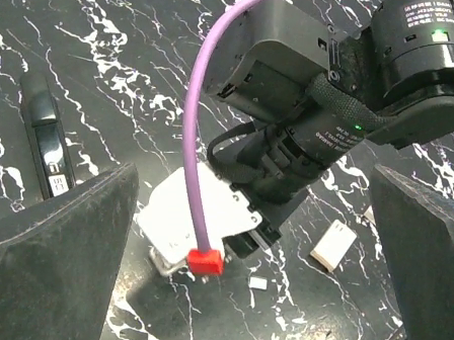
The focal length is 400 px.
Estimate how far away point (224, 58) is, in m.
0.23
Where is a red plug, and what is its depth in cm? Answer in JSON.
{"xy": [206, 260], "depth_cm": 22.1}
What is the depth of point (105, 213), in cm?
11.8
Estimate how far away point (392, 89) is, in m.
0.21
